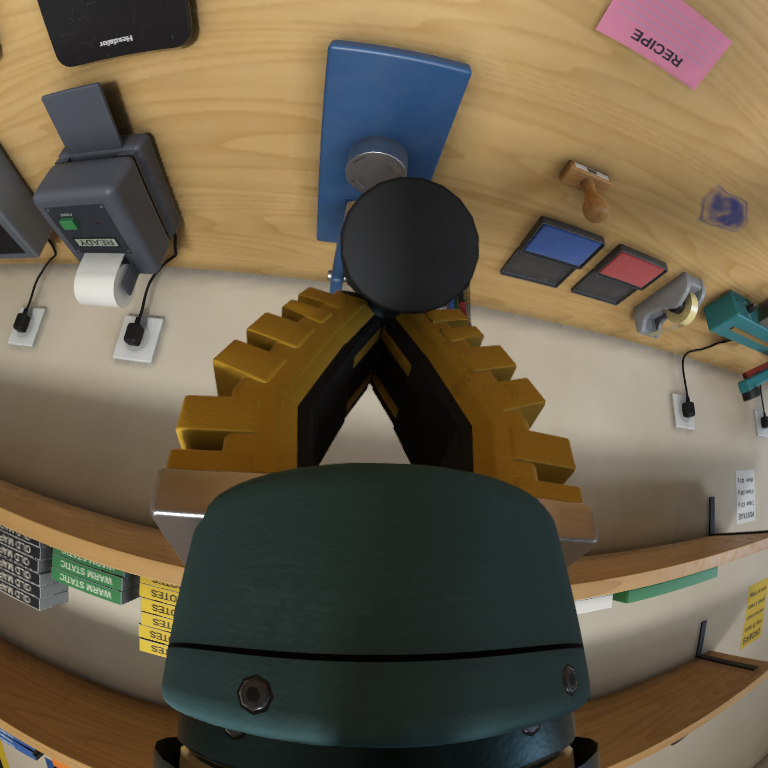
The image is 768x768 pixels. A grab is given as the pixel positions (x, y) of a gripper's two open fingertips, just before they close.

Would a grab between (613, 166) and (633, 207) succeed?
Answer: No

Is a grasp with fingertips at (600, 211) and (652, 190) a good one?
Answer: No

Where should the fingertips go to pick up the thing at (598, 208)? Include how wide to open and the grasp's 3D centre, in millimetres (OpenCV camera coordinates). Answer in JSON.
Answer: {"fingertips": [[565, 209], [619, 188]], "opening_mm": 71, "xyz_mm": [233, -207, 354]}

